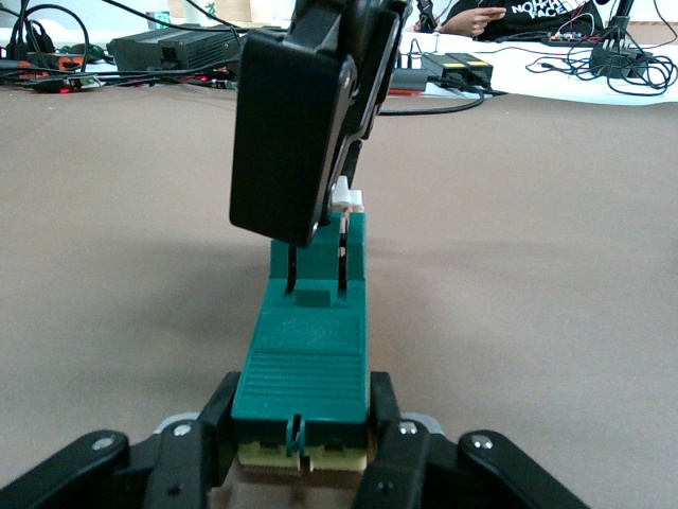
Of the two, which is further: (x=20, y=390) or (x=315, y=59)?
(x=20, y=390)

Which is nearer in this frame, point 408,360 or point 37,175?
point 408,360

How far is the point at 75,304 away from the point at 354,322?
0.152m

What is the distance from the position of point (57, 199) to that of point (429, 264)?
0.907 feet

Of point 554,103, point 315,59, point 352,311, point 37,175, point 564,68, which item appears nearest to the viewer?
point 315,59

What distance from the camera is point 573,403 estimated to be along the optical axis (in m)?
0.164

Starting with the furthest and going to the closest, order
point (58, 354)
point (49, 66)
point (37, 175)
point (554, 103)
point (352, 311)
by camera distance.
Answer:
point (49, 66), point (554, 103), point (37, 175), point (58, 354), point (352, 311)

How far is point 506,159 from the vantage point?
380 millimetres

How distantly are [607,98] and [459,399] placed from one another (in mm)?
600

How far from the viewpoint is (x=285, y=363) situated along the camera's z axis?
5.57 inches

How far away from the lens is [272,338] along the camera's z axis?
5.92 inches

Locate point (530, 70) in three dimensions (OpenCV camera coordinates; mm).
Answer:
(346, -346, 748)

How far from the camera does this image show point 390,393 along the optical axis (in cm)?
14.2

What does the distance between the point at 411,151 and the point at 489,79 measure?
349 millimetres

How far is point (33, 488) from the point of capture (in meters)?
0.091

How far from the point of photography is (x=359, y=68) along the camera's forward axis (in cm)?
14.6

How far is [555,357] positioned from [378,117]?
0.370 metres

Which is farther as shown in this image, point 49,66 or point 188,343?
point 49,66

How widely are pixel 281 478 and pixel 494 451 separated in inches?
2.91

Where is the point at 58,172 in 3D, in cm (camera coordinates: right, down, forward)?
(-24.2, -7.4, 34.7)

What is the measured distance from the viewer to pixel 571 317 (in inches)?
8.11

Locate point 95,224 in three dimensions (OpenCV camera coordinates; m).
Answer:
(-0.167, -0.024, 0.277)

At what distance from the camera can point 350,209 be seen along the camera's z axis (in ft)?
0.646
